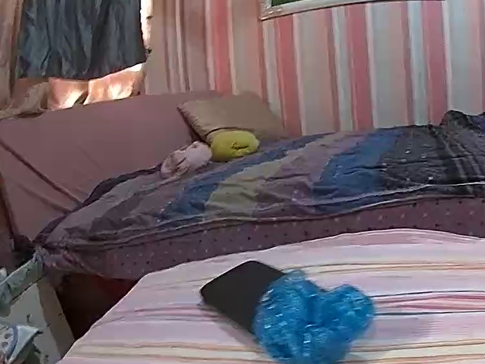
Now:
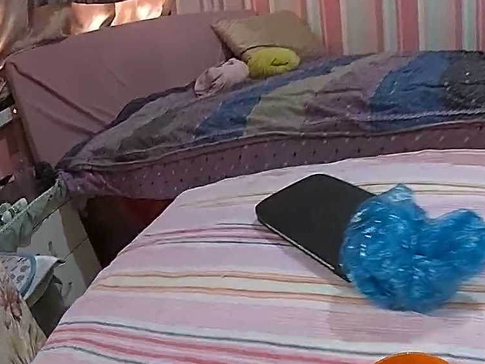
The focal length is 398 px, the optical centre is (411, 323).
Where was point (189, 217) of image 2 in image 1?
[147, 298]
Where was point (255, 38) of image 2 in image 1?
[218, 120]
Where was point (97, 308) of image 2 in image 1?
out of view
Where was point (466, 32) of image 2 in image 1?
[417, 104]
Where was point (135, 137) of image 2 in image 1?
[105, 218]
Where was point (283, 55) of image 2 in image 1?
[243, 139]
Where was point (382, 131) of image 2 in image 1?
[325, 214]
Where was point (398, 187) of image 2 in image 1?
[294, 270]
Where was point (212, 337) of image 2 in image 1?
out of view
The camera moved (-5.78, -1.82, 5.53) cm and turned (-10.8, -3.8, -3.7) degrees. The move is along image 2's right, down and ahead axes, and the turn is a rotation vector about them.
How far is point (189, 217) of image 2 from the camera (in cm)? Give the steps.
In image 1: (147, 298)
Lens distortion: too large to triangulate
Estimated depth ≈ 35.6 cm
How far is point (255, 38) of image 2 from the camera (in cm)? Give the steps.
In image 1: (218, 120)
Lens distortion: too large to triangulate
Estimated depth ≈ 178.6 cm
